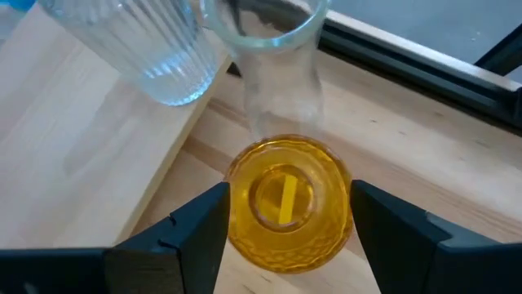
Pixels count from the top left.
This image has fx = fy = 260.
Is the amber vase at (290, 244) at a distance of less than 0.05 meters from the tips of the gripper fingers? yes
